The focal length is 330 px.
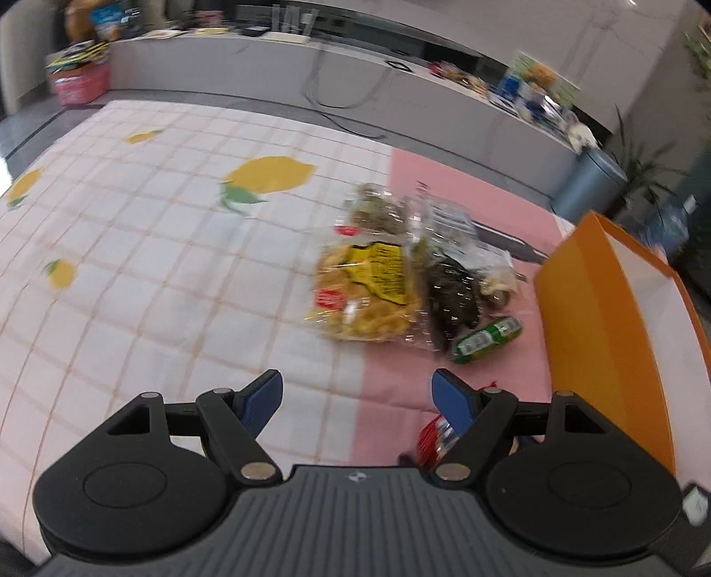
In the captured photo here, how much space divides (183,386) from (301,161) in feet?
0.972

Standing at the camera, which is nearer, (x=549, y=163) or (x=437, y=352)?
(x=437, y=352)

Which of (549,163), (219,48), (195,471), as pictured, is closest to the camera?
(195,471)

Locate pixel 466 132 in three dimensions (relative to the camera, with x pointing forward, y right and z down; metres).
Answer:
(1.339, 0.503, -0.764)

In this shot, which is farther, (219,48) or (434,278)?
(219,48)

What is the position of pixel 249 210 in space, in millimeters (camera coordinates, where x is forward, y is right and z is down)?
(311, -108, -87)

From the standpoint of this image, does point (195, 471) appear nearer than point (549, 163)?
Yes

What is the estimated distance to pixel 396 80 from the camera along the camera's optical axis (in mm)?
1196

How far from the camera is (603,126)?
1.329 metres

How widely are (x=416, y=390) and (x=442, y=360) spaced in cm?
3.9

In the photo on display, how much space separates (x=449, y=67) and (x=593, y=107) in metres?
0.867

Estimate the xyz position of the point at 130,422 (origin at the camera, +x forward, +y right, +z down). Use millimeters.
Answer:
(71, -62, 34)

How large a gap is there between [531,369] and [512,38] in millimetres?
1675

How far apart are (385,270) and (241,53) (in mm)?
1487

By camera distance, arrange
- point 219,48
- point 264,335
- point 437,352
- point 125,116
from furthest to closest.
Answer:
point 219,48 > point 125,116 > point 437,352 > point 264,335

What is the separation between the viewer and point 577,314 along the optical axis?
279mm

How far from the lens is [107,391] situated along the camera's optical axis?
0.587ft

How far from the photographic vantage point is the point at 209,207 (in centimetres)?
30.1

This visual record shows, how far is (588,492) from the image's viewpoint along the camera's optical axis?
0.046 m

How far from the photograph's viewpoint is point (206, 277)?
0.837 feet

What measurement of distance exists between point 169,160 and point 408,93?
1.248 m

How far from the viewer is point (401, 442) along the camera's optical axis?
0.221m

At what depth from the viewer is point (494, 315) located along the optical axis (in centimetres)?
31.0
